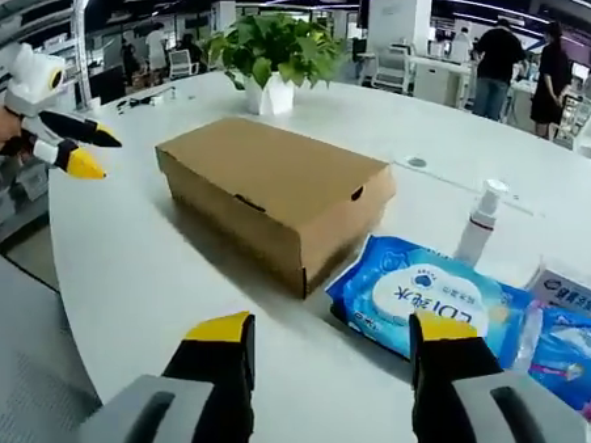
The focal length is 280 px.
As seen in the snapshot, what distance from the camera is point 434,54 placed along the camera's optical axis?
13.530ft

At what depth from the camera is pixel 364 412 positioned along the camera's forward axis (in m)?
0.174

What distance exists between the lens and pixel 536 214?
0.340 m

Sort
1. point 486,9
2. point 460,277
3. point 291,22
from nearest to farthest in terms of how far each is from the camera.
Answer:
point 460,277
point 291,22
point 486,9

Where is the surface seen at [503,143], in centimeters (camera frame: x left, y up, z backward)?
(-57.6, 20.9, -58.6)

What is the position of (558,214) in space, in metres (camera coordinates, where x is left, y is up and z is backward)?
(-0.474, -0.001, -0.331)

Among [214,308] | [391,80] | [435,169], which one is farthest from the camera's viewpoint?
[391,80]

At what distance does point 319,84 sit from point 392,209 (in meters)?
0.930

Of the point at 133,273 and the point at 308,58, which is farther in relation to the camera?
the point at 308,58

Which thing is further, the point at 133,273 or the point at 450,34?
the point at 450,34

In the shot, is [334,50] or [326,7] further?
[326,7]

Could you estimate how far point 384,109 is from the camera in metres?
0.790

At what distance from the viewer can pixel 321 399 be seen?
18.7 cm

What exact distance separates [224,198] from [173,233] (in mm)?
131

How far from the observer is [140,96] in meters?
1.201

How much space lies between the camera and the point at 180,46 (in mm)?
4754

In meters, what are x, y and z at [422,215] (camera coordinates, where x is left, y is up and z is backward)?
(-0.179, 0.006, -0.362)

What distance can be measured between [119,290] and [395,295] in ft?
0.982

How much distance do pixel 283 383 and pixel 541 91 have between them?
108.72 inches

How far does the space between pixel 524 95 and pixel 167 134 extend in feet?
9.916

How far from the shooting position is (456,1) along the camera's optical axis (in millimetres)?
3775

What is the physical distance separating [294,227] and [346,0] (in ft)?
21.627

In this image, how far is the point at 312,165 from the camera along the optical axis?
0.954ft
